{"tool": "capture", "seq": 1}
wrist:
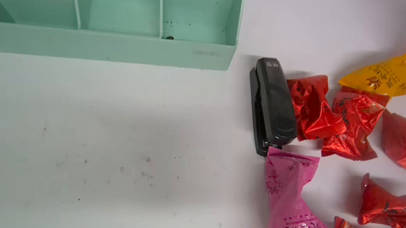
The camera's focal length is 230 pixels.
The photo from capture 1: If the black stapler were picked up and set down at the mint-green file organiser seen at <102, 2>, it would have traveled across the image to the left.
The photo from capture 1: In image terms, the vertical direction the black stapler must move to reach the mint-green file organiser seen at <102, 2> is up.
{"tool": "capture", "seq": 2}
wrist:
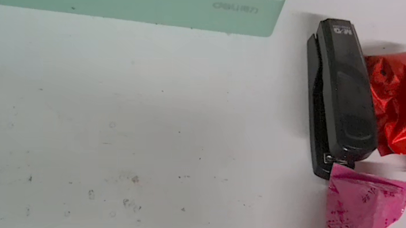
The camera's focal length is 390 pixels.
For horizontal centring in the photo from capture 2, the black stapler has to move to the left.
